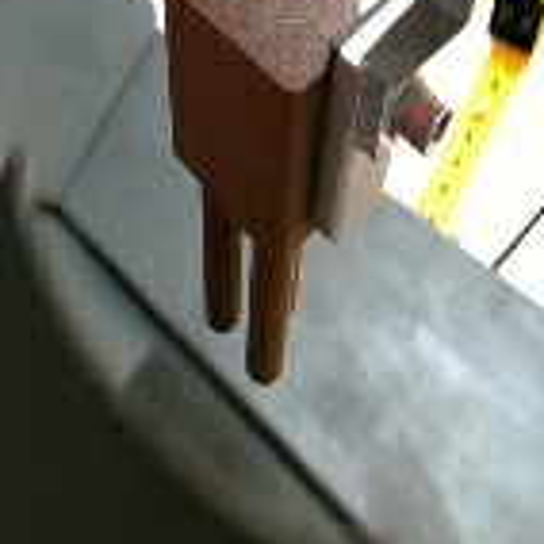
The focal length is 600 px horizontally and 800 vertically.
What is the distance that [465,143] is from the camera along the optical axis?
1.729 feet

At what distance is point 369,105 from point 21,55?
393mm

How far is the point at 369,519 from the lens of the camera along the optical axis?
330 millimetres

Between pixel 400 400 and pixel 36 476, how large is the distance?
273 mm

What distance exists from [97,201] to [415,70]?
0.384 metres

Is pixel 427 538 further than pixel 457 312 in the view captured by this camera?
No

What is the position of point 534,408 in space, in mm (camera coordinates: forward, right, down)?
(380, 161, 63)

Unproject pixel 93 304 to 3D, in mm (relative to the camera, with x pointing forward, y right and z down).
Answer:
(362, -109, 15)

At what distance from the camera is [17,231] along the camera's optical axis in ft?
0.489

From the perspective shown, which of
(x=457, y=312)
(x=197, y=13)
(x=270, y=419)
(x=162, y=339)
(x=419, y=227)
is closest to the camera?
(x=197, y=13)

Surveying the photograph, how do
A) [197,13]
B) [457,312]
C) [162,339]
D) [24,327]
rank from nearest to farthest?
[197,13], [24,327], [162,339], [457,312]

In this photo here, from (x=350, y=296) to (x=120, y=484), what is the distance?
30.4 centimetres

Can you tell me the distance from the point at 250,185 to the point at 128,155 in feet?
1.250

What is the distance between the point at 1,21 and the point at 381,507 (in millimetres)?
352

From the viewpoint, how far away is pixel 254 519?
11.5cm

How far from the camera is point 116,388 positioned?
13.2 centimetres

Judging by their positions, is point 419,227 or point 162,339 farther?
point 419,227

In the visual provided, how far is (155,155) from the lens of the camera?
1.600 ft

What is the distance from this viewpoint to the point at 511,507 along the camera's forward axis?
34.2 centimetres

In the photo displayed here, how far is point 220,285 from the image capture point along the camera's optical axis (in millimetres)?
175

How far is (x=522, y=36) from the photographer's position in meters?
0.499

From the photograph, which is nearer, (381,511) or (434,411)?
(381,511)

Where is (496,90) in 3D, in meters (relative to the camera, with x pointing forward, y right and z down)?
(0.522, 0.191, -0.117)
